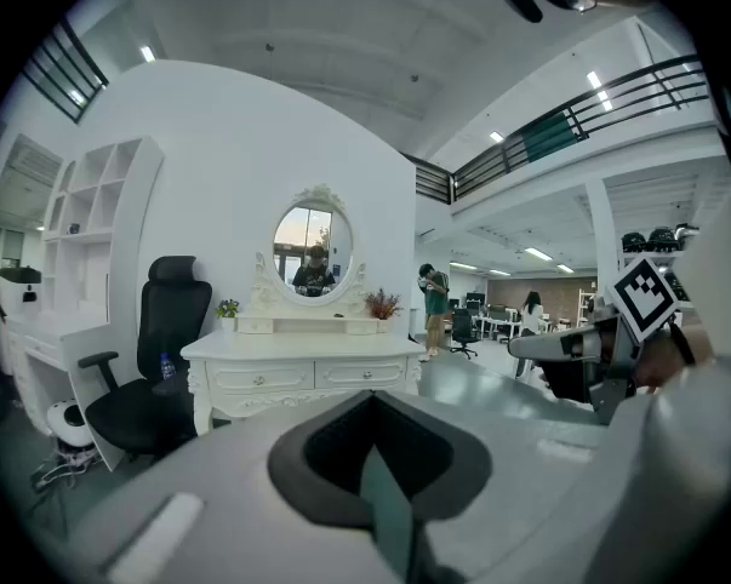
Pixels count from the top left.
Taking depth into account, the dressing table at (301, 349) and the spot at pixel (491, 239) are 4.35 m apart.
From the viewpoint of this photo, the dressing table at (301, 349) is 0.66 m away.
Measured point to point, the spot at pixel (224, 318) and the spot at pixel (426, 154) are 4.85 m apart.
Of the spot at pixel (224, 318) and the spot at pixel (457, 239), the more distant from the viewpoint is the spot at pixel (457, 239).
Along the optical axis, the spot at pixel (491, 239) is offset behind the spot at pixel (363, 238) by 2.39 m.
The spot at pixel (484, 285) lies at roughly 5.14 m from the camera.
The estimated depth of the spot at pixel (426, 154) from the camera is 3.60 m.
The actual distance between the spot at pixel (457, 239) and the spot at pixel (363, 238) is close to 3.53 m.
